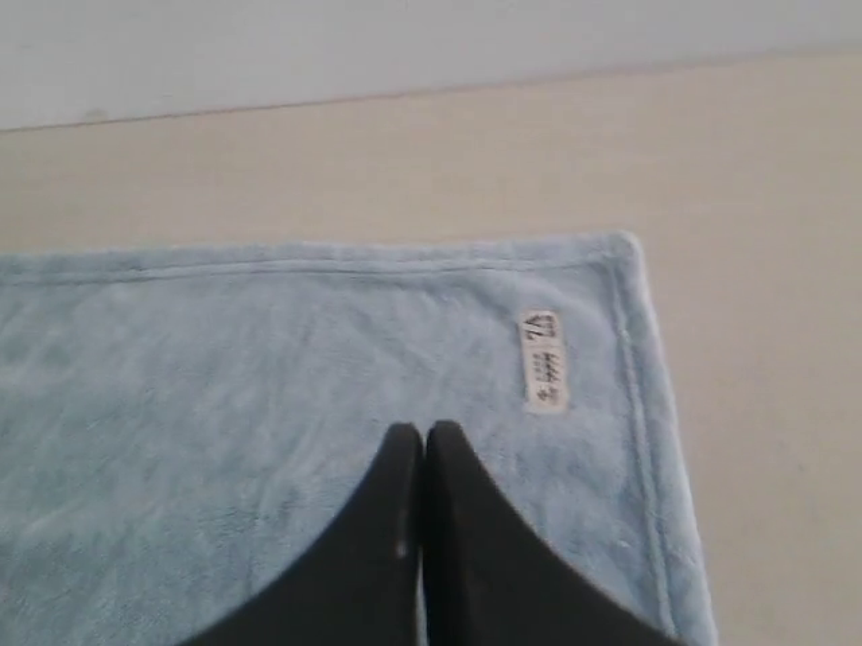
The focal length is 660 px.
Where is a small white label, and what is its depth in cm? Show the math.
Location: (543, 349)
Endpoints: (524, 363), (564, 360)
Size in the image = sqrt((564 - 524)^2 + (363 - 360)^2) = 40 px
Physical size ≈ 2.1 cm
Distance from the camera = focal length * physical size / size in the image = 660 * 2.1 / 40 = 34.6 cm
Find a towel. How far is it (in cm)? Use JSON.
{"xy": [202, 400], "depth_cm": 35.3}
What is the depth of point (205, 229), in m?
0.42
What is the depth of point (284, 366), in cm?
36.1
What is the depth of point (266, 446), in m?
0.34
